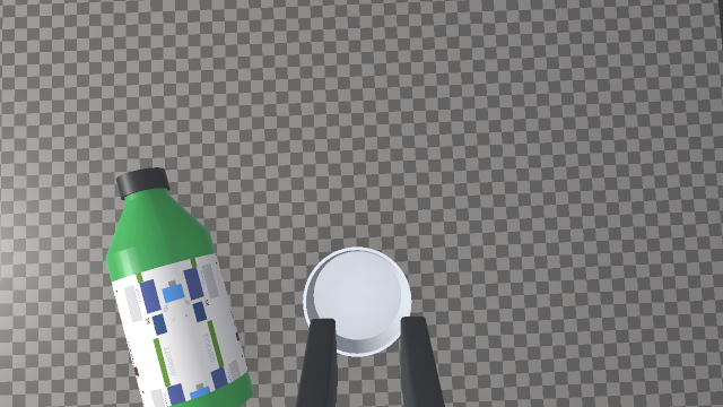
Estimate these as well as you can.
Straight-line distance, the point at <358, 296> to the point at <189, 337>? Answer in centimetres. 11 cm.
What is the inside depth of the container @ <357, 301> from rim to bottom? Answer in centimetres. 3 cm.
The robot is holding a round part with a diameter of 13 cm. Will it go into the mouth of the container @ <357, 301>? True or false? False.
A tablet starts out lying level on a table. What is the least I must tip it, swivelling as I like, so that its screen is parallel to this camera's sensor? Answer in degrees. 4 deg.
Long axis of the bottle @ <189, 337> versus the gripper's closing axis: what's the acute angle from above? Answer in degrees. 75 deg.
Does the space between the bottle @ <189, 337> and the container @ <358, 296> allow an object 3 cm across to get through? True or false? True.
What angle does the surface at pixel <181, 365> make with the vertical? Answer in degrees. 79 deg.
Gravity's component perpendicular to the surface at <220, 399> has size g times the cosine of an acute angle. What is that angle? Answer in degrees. 40 deg.
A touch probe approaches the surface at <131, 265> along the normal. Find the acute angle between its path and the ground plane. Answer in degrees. 78 deg.
